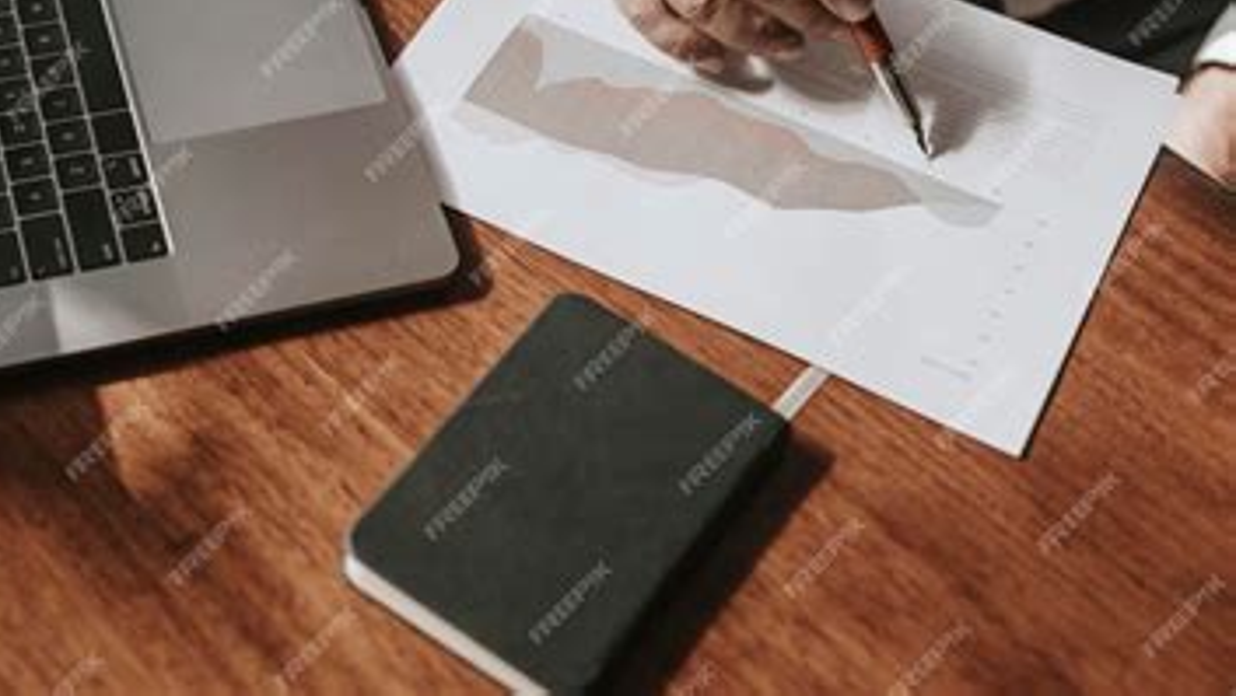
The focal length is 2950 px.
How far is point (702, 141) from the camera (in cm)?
124.8
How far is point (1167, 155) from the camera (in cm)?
125.3
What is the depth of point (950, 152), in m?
1.24
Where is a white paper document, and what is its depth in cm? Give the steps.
Position in the image: (800, 176)
Edges: (400, 64), (1108, 260)
Apparent span = √((1108 - 400)² + (260 - 64)²) = 735 px
True span ≈ 30.8 cm
Distance = focal length · true span / apparent span = 2950 · 30.8 / 735 = 123.6 cm
